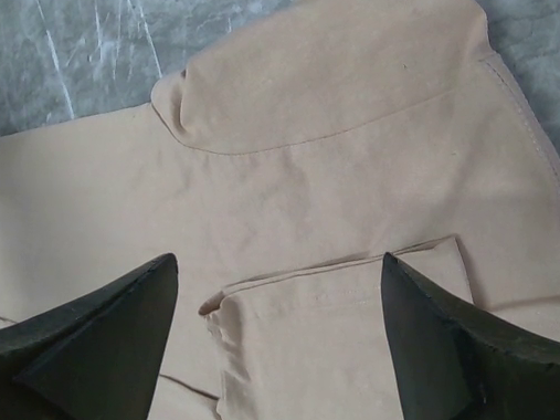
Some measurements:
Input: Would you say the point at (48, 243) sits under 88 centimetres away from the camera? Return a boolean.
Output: true
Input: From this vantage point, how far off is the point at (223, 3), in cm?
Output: approximately 25.5 centimetres
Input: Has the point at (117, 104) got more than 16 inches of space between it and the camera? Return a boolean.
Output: false
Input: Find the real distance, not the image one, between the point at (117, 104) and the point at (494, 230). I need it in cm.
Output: approximately 26.8 centimetres
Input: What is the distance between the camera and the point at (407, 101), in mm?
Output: approximately 206 millimetres
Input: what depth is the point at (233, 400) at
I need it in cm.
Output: approximately 31.6 centimetres
